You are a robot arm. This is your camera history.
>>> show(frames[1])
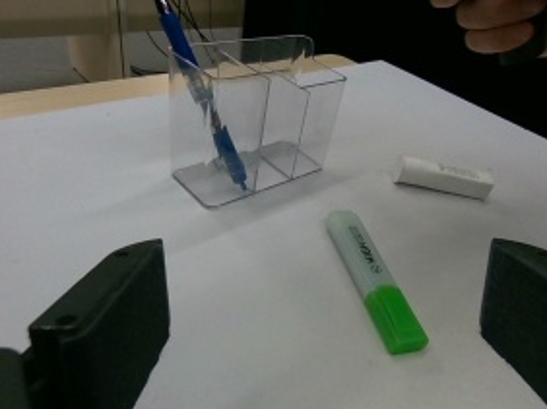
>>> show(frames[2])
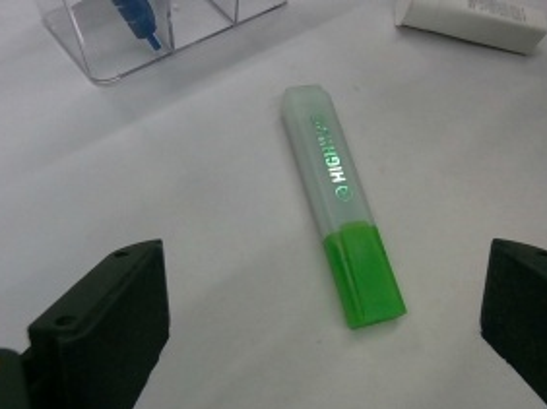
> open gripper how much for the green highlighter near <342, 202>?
Approximately 2.4cm.
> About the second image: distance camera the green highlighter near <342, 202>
Roughly 18.5cm from the viewpoint.
